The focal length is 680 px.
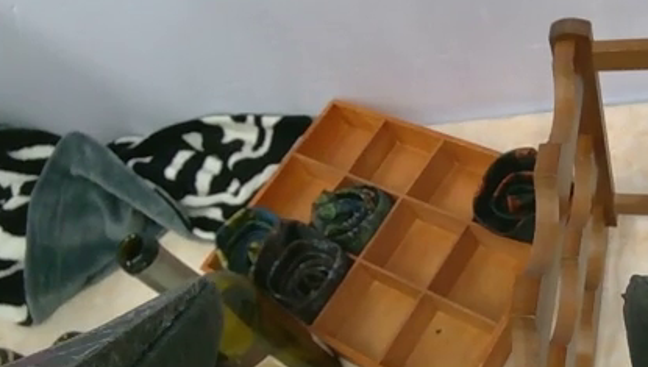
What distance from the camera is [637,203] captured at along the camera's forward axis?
24.49 inches

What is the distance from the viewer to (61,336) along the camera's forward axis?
2.889 ft

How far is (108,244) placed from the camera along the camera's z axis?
0.905 metres

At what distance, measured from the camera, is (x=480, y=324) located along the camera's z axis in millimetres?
629

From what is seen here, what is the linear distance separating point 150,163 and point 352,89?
11.29 inches

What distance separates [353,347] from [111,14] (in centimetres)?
46.8

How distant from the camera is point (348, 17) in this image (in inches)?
29.39

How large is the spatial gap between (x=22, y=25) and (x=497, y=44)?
564 mm

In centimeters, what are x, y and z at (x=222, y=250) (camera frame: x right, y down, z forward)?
(-10.8, 7.4, 77.4)

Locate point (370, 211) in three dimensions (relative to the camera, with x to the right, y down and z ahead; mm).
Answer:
(51, 30, 713)

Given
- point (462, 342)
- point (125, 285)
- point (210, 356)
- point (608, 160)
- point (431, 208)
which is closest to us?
point (210, 356)

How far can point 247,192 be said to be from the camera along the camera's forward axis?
0.856 metres

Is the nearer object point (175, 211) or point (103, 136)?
point (175, 211)

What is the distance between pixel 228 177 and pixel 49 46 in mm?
267

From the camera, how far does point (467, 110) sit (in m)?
0.827

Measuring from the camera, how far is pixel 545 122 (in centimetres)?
76.9

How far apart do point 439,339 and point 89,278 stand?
47.6 cm

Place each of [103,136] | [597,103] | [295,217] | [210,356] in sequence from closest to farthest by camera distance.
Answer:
[210,356] → [597,103] → [295,217] → [103,136]

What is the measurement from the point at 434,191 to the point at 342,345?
20.5 cm

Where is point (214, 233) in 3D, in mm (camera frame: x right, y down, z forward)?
(-128, 61, 852)

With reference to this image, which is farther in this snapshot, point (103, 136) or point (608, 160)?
point (103, 136)

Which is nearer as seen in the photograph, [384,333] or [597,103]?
[597,103]

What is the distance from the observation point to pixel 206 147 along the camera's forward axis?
0.926m
